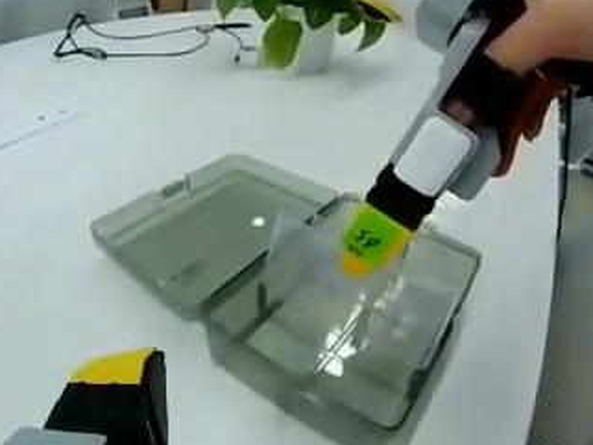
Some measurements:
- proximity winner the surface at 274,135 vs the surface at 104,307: the surface at 104,307
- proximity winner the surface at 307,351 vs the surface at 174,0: the surface at 307,351
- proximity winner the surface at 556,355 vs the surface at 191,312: the surface at 191,312
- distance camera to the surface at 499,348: 24.1 cm
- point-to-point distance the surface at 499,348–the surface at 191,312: 20.7 cm
